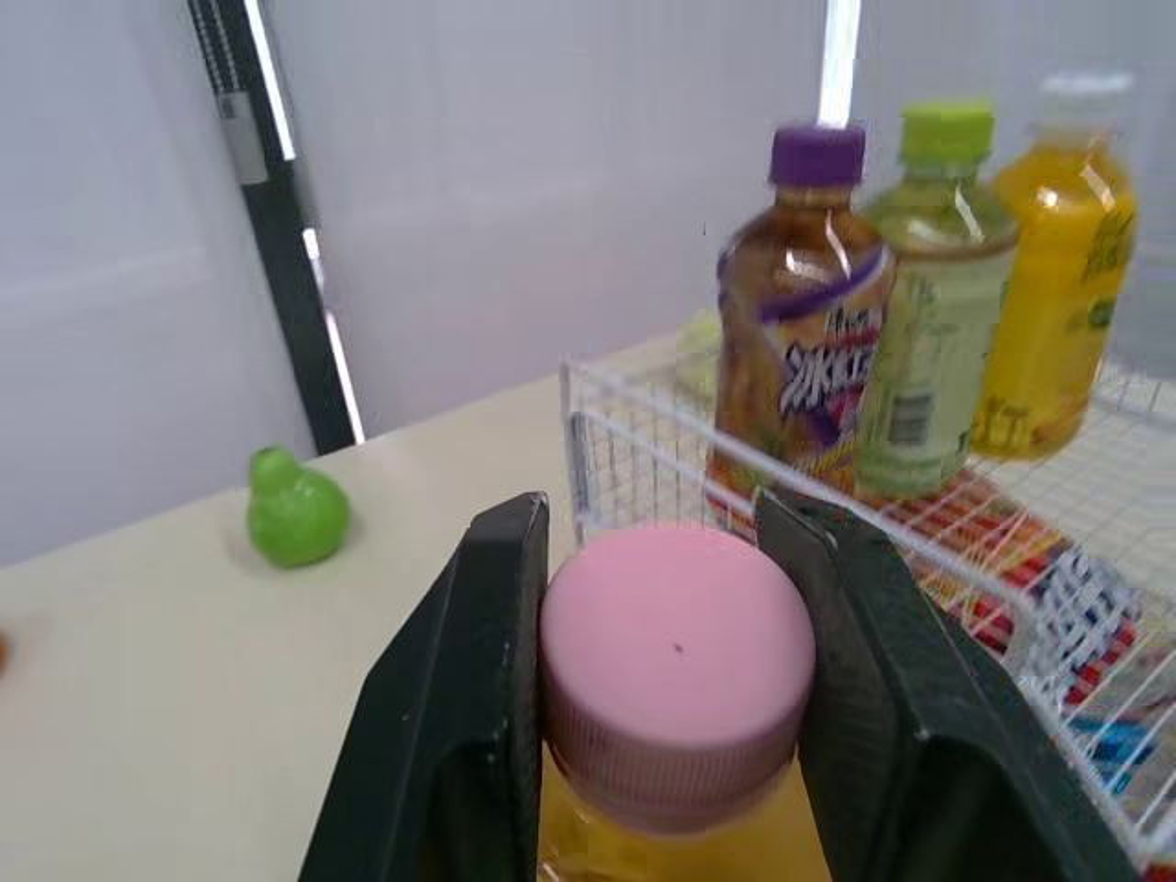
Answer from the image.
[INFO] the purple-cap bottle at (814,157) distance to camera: 23.0cm.
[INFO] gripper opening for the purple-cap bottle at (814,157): 1.9cm.
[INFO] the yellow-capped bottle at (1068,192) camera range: 27.6cm.
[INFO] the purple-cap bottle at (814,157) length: 2.8cm.
